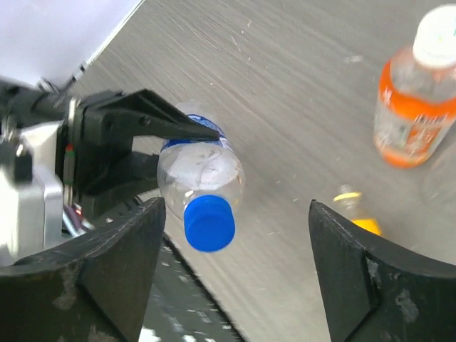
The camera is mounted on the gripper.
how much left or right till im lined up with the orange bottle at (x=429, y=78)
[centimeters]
Right: 13.2 cm
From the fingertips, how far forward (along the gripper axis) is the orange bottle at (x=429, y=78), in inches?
4.0 in
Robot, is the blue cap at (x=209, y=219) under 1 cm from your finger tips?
No
